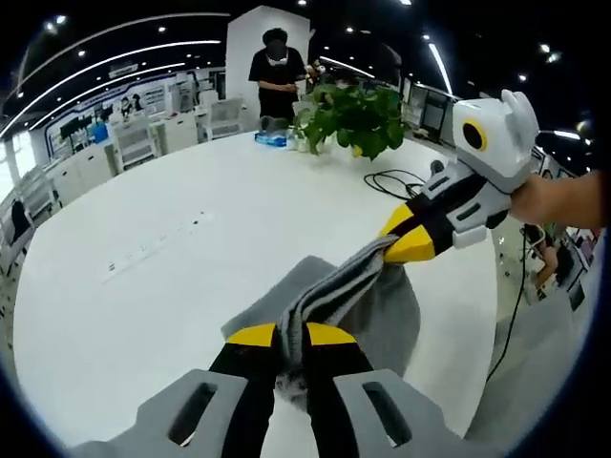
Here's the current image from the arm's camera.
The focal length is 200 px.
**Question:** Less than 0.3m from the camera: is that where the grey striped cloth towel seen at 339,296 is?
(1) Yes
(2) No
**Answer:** (1)

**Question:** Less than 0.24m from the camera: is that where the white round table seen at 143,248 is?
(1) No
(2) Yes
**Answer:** (1)

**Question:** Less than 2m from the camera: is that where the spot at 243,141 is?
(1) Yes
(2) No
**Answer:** (1)

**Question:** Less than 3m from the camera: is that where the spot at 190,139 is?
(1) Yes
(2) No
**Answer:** (1)

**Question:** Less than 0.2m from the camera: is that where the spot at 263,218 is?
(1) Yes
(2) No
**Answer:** (2)

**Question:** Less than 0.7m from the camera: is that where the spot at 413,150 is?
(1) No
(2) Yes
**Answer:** (1)

